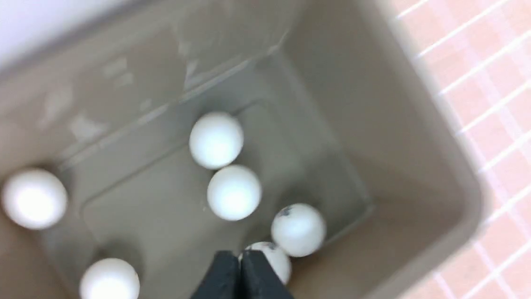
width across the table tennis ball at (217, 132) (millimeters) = 41
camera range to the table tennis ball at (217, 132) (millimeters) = 312
